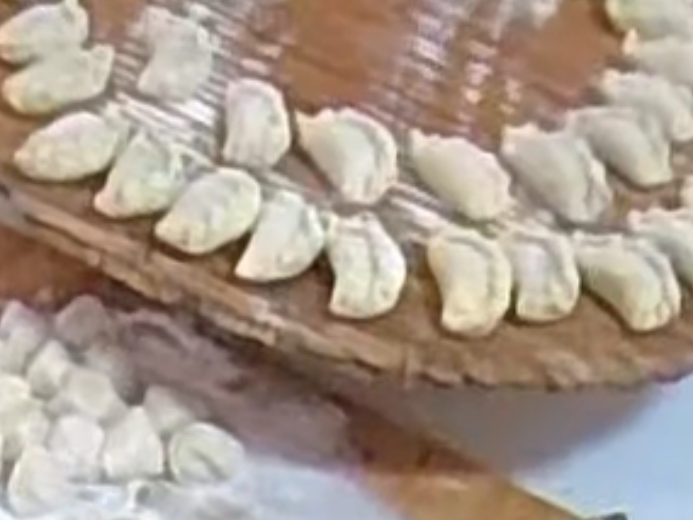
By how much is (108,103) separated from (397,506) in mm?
225

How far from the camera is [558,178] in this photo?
0.858 metres

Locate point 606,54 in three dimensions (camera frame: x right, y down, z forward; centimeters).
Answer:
(13.1, -10.3, 95.1)

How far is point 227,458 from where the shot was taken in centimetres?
82.8

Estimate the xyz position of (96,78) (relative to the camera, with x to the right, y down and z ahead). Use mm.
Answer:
(-114, -82, 853)

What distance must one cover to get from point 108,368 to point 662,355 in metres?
0.252

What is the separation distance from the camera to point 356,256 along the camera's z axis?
783 millimetres

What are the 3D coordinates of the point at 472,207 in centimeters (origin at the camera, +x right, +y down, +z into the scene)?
(5.6, -2.3, 83.7)

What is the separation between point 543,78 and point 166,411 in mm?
261

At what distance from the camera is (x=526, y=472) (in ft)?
2.966

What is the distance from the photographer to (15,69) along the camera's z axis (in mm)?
873

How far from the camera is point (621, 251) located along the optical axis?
80.8cm

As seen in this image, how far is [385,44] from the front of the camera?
0.946 meters

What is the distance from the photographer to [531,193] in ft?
2.783

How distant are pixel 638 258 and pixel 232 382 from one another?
0.204m

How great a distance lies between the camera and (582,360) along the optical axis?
2.559 feet
